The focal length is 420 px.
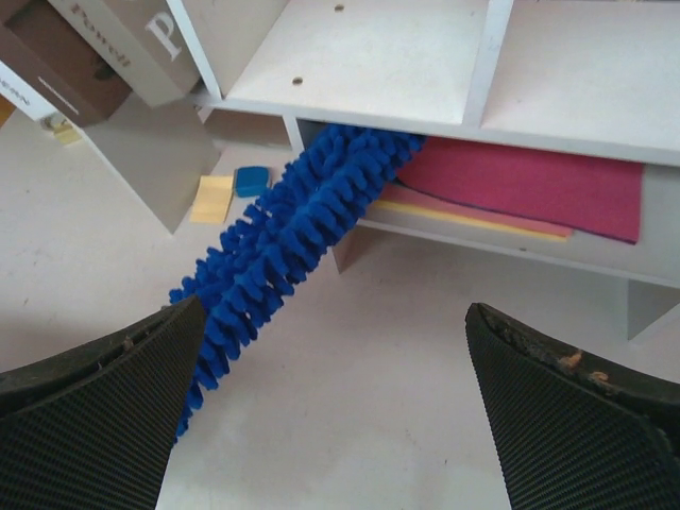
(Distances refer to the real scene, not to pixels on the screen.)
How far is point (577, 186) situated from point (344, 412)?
0.302m

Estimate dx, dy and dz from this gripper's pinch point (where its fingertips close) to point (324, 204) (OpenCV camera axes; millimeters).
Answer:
(-8, -54, 129)

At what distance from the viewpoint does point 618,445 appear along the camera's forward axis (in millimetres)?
70

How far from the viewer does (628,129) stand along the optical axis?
24.4 cm

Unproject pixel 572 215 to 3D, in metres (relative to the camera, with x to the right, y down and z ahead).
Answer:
(0.194, -0.037, 0.348)

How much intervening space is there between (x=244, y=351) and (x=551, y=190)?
35.1cm

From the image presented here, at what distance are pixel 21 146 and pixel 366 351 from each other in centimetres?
70.9

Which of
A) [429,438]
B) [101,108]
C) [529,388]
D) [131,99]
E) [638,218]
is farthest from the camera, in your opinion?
[131,99]

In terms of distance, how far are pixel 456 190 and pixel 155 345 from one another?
0.320m

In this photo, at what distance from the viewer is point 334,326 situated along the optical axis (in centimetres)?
47.4

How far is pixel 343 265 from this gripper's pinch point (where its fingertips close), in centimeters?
36.2

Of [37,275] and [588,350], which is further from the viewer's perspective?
[37,275]

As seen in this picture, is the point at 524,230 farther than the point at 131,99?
No

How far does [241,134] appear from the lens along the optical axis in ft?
2.149

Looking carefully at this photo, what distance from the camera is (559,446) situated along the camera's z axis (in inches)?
3.46

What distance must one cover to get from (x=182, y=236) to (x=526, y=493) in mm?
543

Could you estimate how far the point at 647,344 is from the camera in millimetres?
416

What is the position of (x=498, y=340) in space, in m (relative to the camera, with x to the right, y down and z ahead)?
(0.046, 0.023, 0.121)

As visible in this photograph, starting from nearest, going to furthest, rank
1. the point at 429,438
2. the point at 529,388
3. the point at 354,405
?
the point at 529,388
the point at 429,438
the point at 354,405

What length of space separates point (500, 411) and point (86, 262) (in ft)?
1.970

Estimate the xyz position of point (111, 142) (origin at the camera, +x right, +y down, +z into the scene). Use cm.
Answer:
(-24.5, -12.5, 45.0)

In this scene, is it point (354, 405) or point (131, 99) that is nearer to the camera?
point (354, 405)

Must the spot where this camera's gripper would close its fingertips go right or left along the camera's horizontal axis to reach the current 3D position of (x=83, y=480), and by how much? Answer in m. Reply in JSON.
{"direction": "left", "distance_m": 0.047}

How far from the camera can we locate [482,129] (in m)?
0.261

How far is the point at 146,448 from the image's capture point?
4.15 inches

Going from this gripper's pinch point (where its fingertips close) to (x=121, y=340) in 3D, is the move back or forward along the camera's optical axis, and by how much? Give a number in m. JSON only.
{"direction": "back", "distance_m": 0.050}

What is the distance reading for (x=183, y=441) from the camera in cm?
43.2
